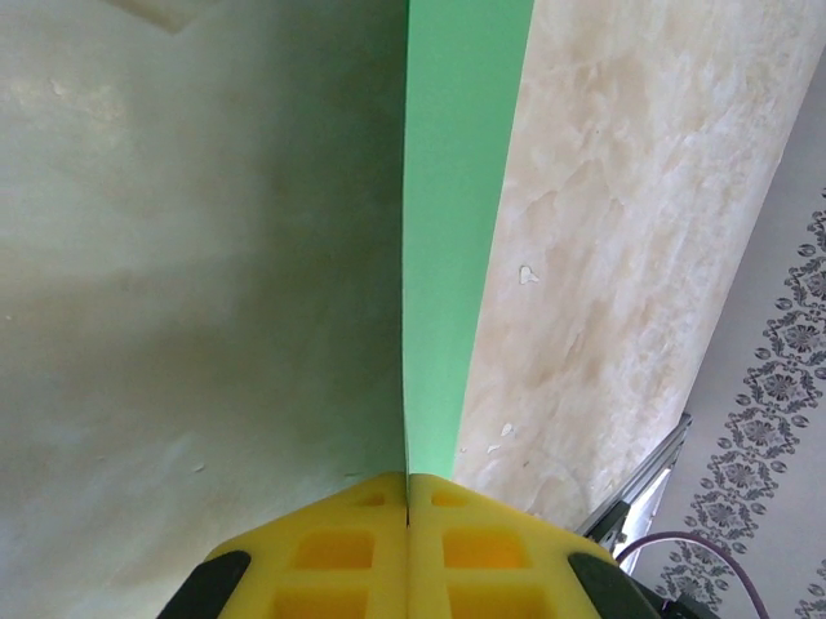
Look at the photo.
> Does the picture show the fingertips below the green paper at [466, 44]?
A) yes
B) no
A
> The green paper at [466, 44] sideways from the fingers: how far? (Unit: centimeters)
right: 1.3 cm
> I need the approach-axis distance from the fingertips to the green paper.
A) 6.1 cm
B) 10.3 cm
A
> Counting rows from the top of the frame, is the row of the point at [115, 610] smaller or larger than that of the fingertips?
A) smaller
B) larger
B
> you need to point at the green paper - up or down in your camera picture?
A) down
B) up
B
